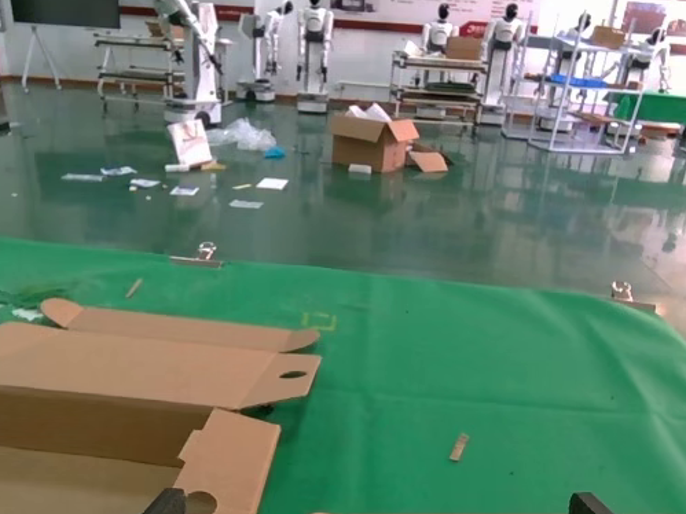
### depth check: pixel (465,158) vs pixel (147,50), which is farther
pixel (147,50)

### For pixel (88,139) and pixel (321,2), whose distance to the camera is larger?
pixel (321,2)

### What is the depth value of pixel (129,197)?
3.27 metres

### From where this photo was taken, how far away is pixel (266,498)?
0.38 metres

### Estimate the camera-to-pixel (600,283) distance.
2.57 metres

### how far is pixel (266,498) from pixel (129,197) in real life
3.18 metres

